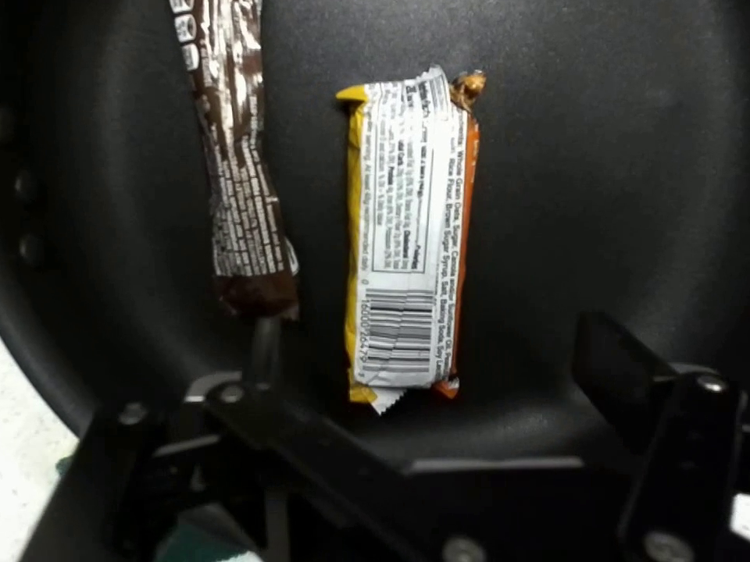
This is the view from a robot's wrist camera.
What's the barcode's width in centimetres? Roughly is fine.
Approximately 2 centimeters.
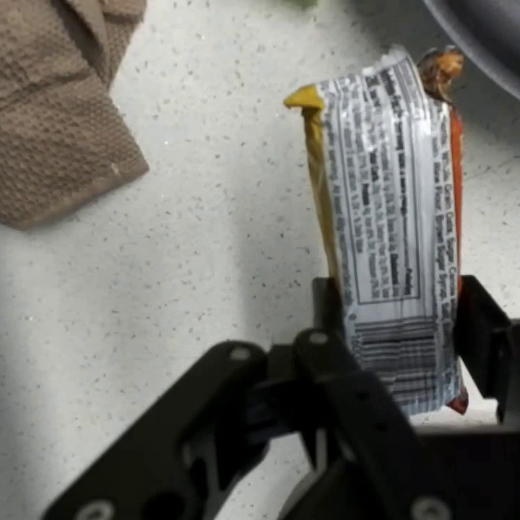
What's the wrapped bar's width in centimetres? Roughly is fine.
Approximately 4 centimeters.
